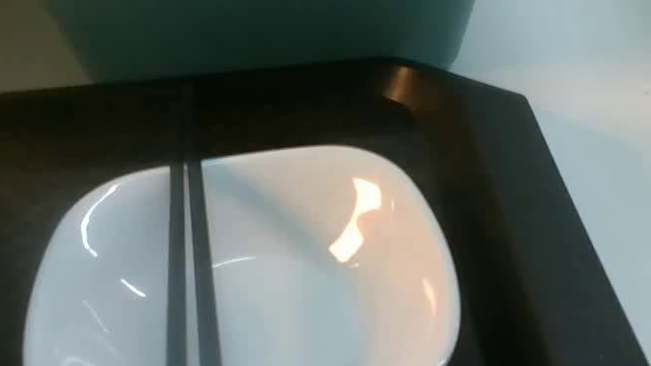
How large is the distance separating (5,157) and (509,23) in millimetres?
237

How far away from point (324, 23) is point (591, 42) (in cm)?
12.8

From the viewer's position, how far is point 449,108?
353mm

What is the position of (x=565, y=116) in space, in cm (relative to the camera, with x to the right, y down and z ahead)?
(10.1, -2.8, 37.3)

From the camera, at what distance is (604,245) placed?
0.315 metres

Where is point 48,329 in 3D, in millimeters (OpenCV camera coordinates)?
(-79, 42, 258)

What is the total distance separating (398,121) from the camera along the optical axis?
0.369 meters

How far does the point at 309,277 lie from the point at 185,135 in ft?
0.331

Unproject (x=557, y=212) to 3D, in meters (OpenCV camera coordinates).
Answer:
(0.076, 0.010, 0.290)

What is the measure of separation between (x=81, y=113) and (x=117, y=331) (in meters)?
0.136

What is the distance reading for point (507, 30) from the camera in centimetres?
42.8

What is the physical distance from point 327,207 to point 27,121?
144 mm

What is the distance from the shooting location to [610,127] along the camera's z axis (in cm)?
36.5

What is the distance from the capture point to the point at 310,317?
287mm

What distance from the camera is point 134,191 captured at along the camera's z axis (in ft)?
1.004

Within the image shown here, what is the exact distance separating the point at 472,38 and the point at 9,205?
0.719 feet

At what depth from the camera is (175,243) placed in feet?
0.994

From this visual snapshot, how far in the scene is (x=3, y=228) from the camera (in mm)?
334
